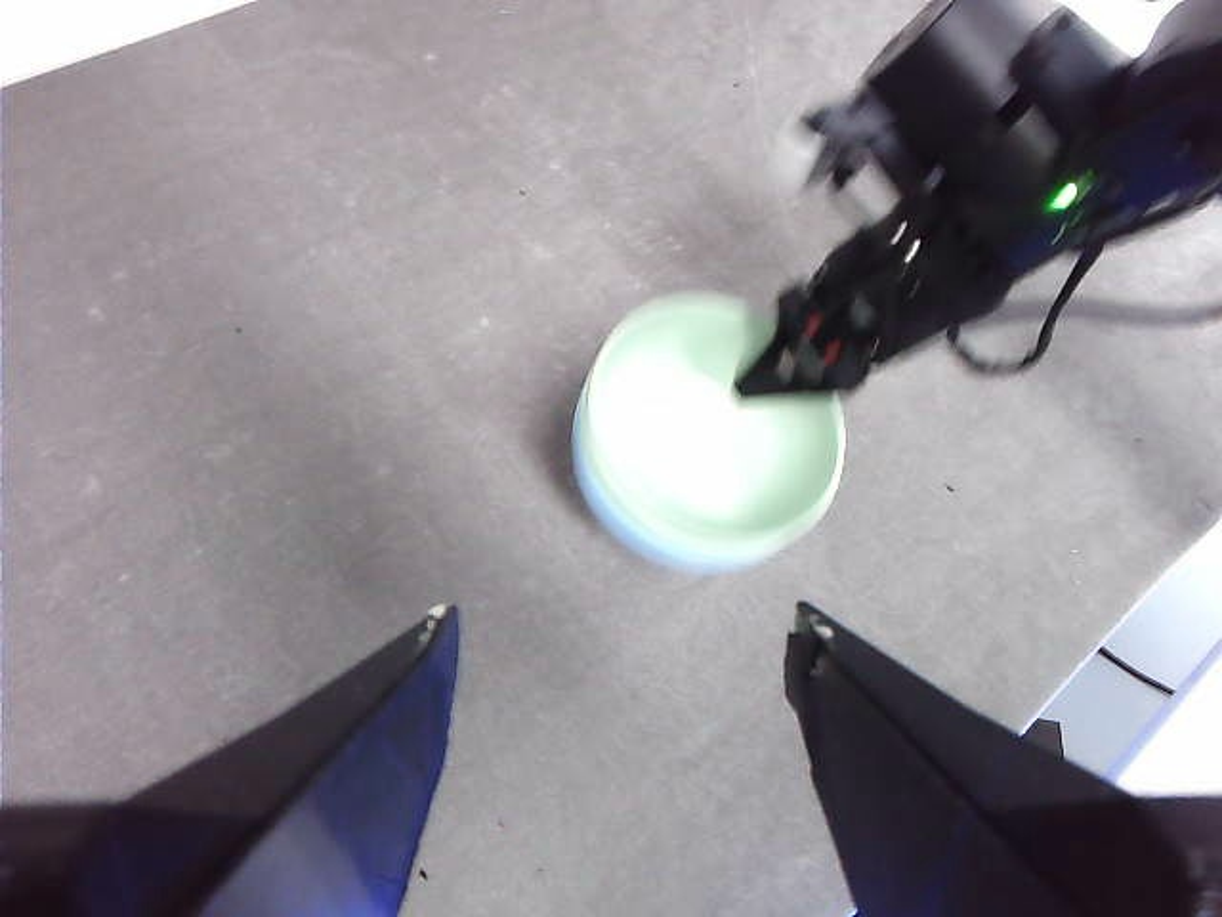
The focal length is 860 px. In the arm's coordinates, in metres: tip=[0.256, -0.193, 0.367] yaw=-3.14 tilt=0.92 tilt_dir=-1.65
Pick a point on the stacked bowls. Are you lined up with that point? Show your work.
Stacked bowls: pixel (707, 430)
Going straight down, the gripper lands at: (556, 890)
Error right in the picture ≈ 0.074 m
Error up in the picture ≈ 0.224 m
Picture right, in the arm's axes = (cos(yaw), sin(yaw)) = (cos(-3.14), sin(-3.14)) = (-1.000, -0.002)
Picture up, in the arm's axes = (-sin(yaw), cos(yaw)) = (0.002, -1.000)
Move = error right × picture right + error up × picture up = 0.074 × (-1.000, -0.002) + 0.224 × (0.002, -1.000) = (-0.074, -0.224) m
New position = tip + move = (0.256, -0.193) + (-0.074, -0.224) = (0.182, -0.417) m
Distance to move = √((-0.074)² + (-0.224)²) = 0.236 m
Lined up (within 0.02 m)? 0.236 ≥ 0.02, so no
